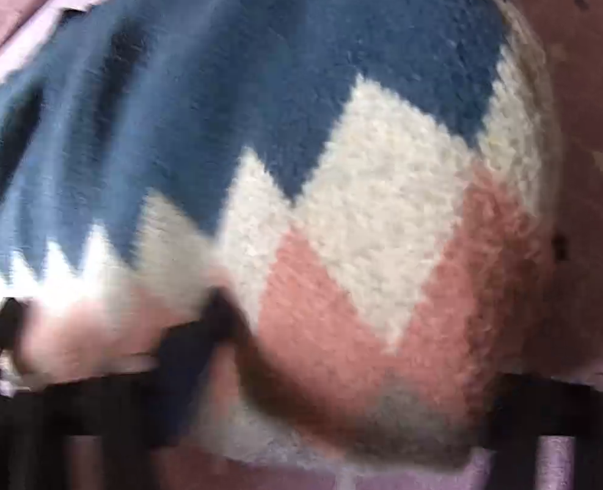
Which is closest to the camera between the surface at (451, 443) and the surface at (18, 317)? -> It looks like the surface at (451, 443) is nearer.
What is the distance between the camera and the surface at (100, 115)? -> Somewhere near 13.9cm.
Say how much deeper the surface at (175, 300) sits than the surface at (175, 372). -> Roughly 3.6cm.
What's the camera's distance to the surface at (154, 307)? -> Looks like 11.5cm.
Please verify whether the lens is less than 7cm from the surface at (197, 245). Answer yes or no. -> no
